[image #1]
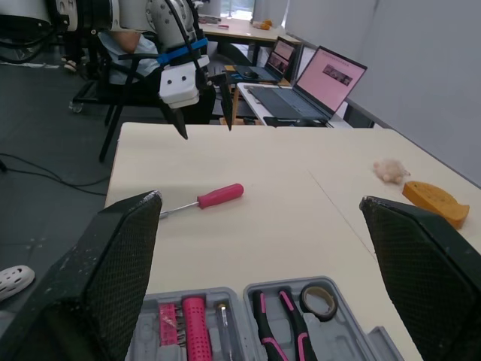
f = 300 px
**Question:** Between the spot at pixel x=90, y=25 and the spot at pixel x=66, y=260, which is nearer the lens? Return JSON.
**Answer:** {"answer": "spot at pixel x=66, y=260"}

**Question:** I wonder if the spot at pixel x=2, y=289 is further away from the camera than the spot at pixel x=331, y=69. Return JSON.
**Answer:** {"answer": false}

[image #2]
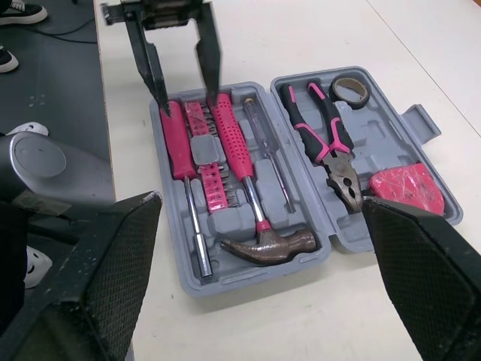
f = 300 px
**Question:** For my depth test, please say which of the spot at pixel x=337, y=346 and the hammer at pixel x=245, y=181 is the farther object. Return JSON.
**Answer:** {"answer": "hammer at pixel x=245, y=181"}

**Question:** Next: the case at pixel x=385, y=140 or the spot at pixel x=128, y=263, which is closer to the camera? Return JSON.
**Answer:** {"answer": "spot at pixel x=128, y=263"}

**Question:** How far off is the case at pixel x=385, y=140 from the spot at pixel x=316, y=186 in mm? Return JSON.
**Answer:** {"answer_mm": 98}

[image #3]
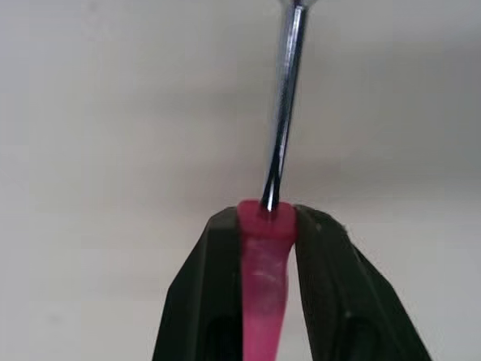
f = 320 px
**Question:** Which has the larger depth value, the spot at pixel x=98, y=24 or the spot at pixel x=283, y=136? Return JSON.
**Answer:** {"answer": "spot at pixel x=98, y=24"}

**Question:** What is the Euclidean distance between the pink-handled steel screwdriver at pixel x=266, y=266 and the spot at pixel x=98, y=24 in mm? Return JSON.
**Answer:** {"answer_mm": 116}

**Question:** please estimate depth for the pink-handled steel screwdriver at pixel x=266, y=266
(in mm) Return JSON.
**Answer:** {"answer_mm": 92}

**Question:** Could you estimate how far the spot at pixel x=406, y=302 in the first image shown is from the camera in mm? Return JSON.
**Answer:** {"answer_mm": 77}

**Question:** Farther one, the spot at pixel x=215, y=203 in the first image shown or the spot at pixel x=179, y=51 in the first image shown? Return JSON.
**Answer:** {"answer": "spot at pixel x=215, y=203 in the first image shown"}

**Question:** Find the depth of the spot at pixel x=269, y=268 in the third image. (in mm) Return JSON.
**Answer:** {"answer_mm": 92}

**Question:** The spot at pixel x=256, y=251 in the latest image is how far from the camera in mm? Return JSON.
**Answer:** {"answer_mm": 90}

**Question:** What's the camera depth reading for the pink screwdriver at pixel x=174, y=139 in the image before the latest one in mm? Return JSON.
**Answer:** {"answer_mm": 278}

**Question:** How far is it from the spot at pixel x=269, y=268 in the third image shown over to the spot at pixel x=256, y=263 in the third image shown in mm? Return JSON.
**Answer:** {"answer_mm": 4}

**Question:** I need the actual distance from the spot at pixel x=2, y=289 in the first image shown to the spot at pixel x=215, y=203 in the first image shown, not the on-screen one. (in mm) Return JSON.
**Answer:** {"answer_mm": 957}

